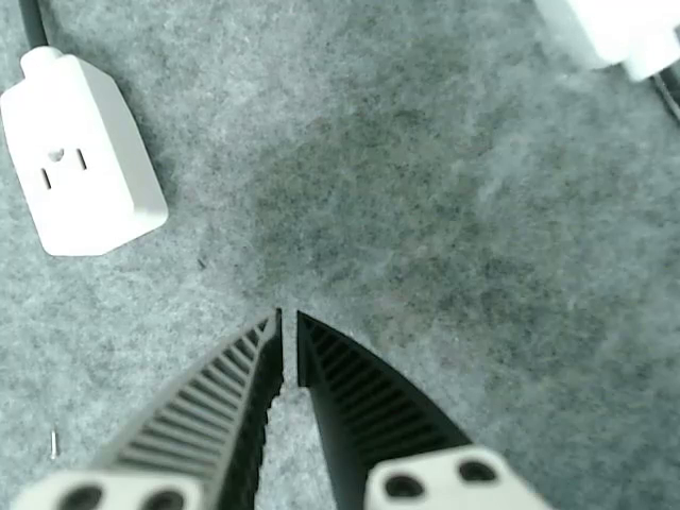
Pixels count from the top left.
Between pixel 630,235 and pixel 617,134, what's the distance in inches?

1.0 inches

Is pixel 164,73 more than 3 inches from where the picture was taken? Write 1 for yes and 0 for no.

1

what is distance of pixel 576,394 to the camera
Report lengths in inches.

5.2 inches

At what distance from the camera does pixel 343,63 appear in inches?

5.2 inches

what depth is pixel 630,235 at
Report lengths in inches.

4.9 inches

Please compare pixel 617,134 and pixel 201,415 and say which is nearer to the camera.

pixel 201,415

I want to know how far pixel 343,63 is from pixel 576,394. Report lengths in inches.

4.4 inches

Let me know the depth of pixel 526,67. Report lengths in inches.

4.9 inches

